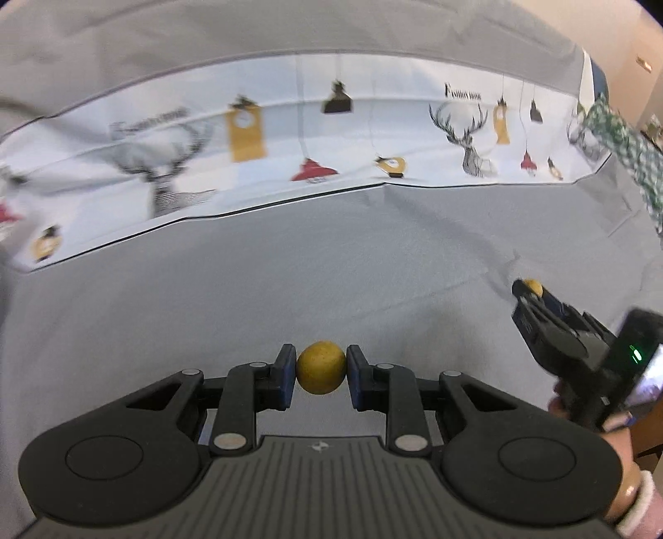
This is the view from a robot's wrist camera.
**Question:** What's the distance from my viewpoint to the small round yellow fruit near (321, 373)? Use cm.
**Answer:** 12.3cm

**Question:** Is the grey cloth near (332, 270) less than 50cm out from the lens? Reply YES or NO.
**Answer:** YES

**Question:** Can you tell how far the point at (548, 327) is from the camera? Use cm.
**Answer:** 18.6cm

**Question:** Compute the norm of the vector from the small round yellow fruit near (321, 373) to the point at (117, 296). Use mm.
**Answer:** 331mm

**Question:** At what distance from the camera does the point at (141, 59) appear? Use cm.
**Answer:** 30.5cm

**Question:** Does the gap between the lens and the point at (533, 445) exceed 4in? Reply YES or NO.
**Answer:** NO

